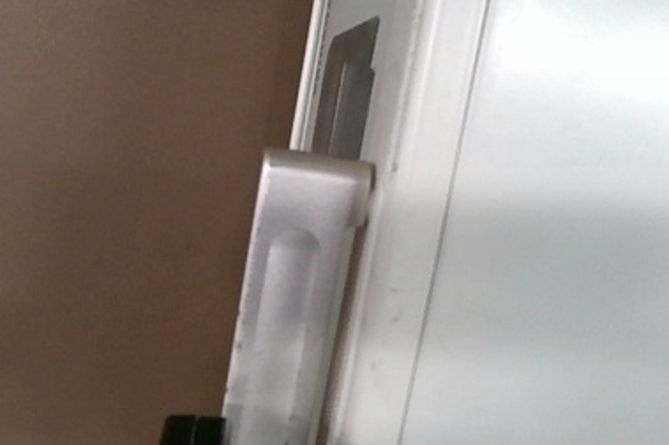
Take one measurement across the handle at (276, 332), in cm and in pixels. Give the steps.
True size ≈ 2.3 cm
Edge pixels: (237, 326), (331, 342)
Size in pixels = √((331 - 237)² + (342 - 326)²) = 95 px
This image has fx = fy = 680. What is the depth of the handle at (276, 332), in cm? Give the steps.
Depth = focal length × true size / size in pixels = 680 × 2.3 / 95 = 16.5 cm
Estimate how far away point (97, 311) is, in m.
0.357
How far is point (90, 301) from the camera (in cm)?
35.5
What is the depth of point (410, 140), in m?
0.144
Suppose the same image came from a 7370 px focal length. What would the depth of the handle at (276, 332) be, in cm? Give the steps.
Depth = focal length × true size / size in pixels = 7370 × 2.3 / 95 = 178.4 cm
